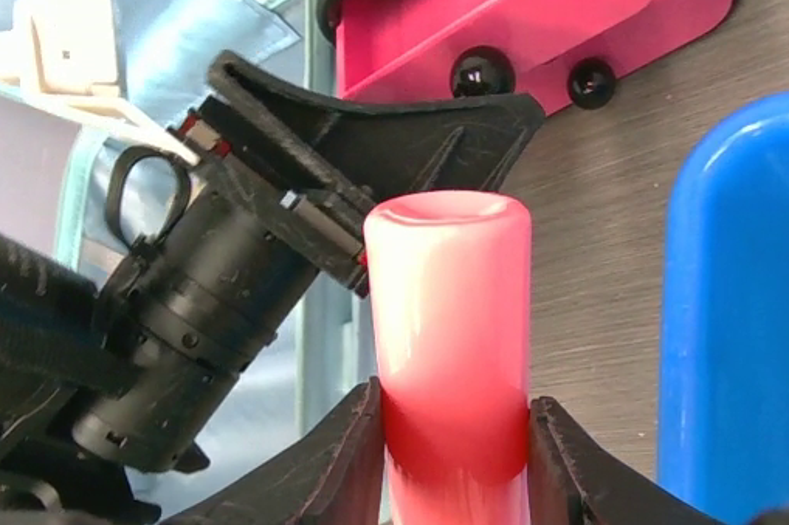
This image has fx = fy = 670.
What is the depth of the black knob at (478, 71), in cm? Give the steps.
True span ~ 2.8 cm
Edges: (452, 73), (512, 69)
Apparent span = sqrt((512 - 452)**2 + (73 - 69)**2) = 60 px
Depth = focal length * true span / apparent span = 670 * 2.8 / 60 = 31.3 cm
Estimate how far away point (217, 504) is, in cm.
8.3
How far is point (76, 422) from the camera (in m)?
0.240
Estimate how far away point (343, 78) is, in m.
0.355
